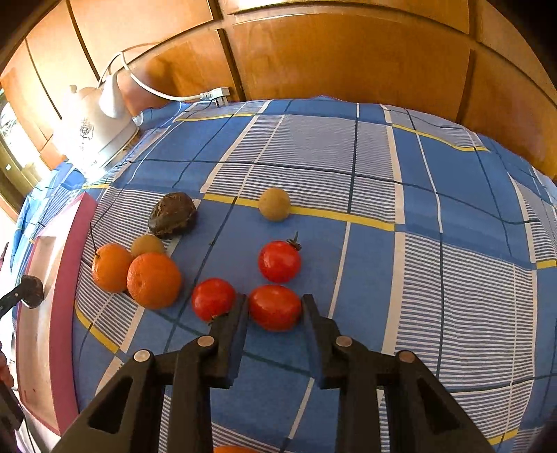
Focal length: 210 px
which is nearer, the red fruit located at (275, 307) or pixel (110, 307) red fruit located at (275, 307)
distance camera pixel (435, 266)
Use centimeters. 11.8
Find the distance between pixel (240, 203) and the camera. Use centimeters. 17.5
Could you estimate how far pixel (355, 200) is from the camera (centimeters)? 15.6
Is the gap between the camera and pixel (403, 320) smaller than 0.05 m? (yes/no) no
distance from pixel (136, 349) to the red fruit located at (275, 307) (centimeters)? 11.3
